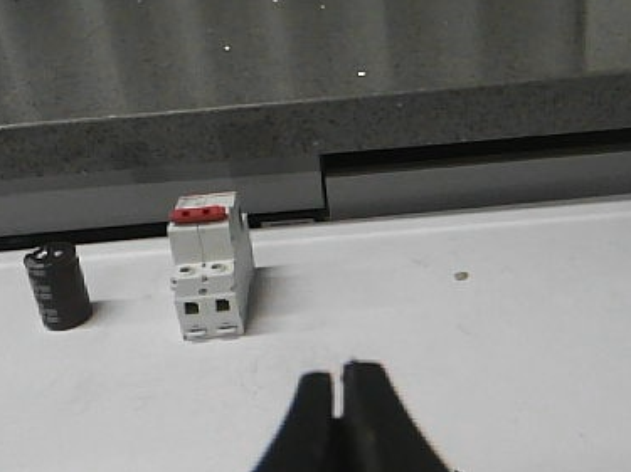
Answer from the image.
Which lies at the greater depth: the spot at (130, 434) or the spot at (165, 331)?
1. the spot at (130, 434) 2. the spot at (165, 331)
2
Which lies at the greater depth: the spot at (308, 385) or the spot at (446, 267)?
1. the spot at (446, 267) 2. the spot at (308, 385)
1
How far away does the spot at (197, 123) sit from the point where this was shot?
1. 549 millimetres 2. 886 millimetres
1
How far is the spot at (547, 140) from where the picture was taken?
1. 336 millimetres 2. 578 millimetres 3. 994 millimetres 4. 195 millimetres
2
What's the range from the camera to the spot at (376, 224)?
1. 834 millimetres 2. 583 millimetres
2
